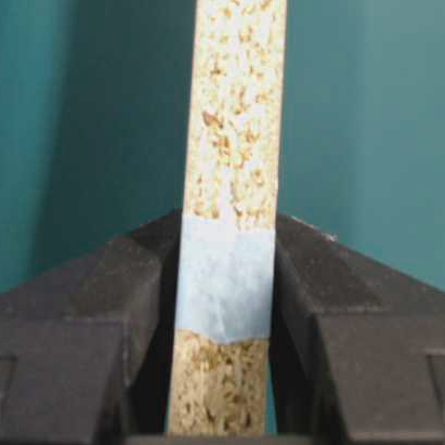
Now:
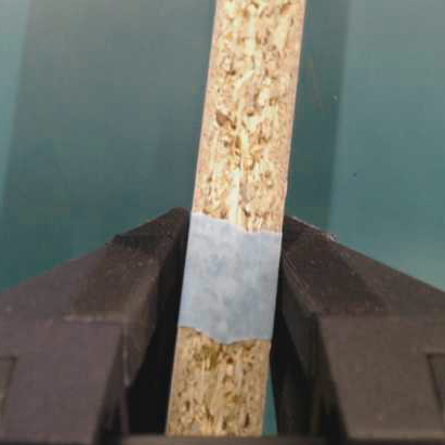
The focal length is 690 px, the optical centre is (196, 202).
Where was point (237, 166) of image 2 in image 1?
moved
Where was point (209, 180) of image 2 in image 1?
moved
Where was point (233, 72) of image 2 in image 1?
moved
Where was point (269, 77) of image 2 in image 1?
moved
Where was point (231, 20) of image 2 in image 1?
moved
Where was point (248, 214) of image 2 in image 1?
moved
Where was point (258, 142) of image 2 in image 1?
moved
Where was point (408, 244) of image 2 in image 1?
out of view
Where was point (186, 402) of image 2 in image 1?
moved
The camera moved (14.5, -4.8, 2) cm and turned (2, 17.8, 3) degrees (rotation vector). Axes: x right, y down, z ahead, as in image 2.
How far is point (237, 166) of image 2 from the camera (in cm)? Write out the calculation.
Match in image 1: it moved, so can't triangulate
Estimated depth ≈ 12.8 cm
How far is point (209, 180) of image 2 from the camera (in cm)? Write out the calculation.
Match in image 1: it moved, so can't triangulate
Estimated depth ≈ 12.9 cm
